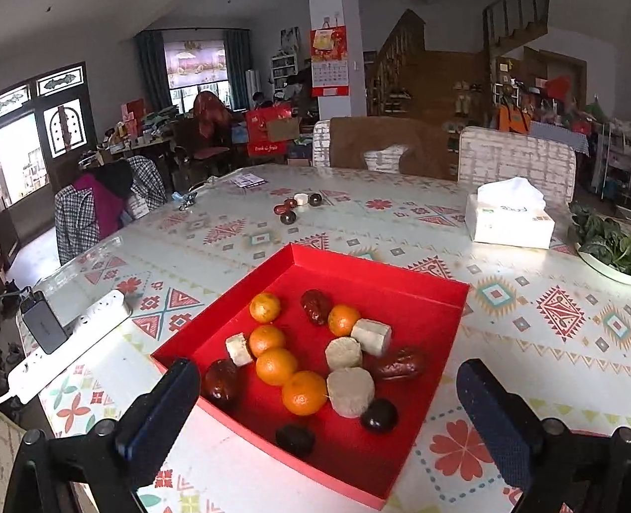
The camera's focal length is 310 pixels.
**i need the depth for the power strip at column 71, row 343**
Approximately 0.284 meters.

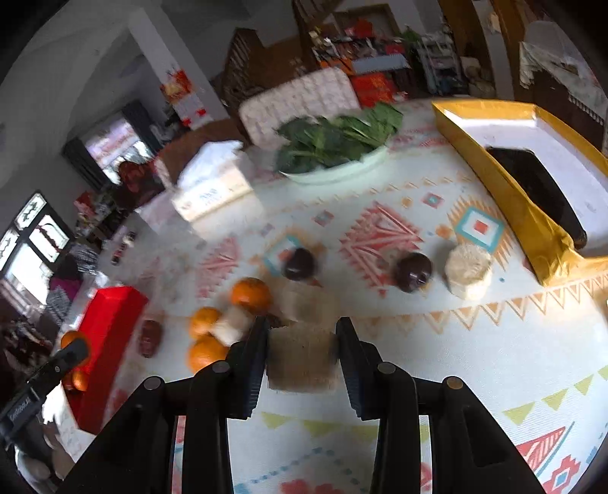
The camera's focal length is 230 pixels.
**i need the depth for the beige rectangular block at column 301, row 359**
Approximately 0.102 meters.

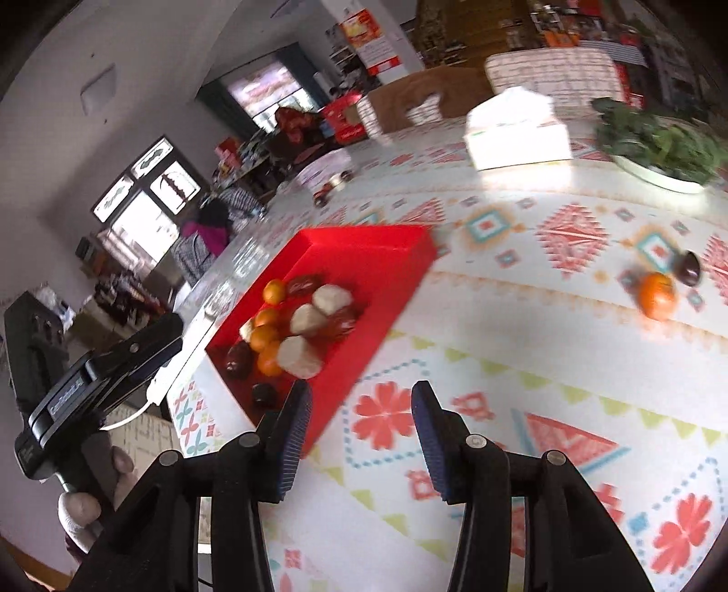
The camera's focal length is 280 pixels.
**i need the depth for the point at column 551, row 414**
Approximately 0.133 meters.

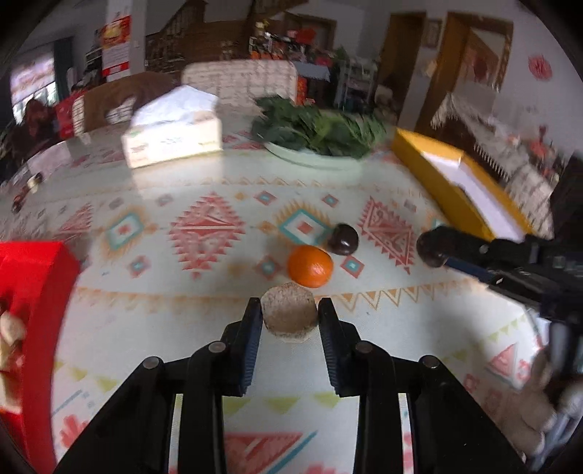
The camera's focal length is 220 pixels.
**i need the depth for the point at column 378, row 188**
Approximately 0.278 meters.

